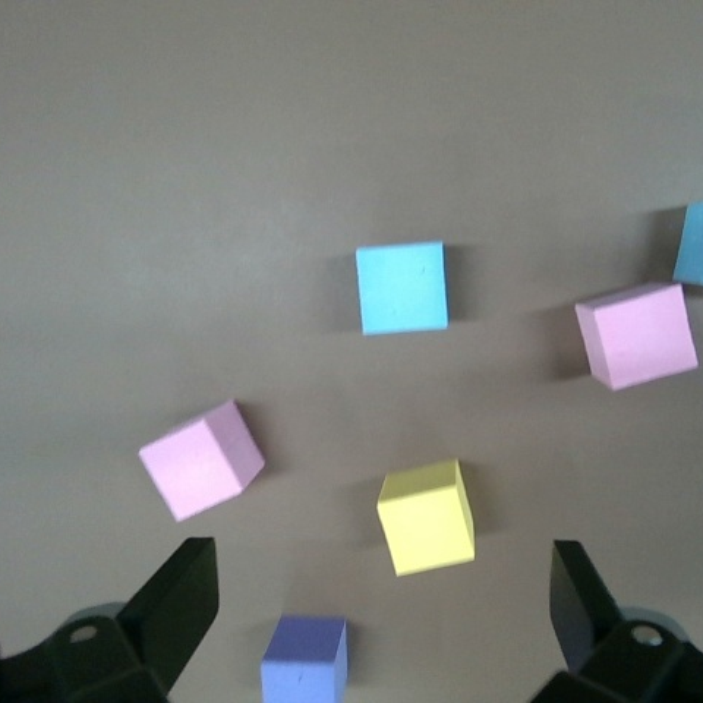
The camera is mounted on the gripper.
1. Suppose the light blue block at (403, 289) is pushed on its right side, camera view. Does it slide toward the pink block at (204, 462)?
Yes
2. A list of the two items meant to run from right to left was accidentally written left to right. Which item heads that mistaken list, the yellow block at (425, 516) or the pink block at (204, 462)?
The pink block
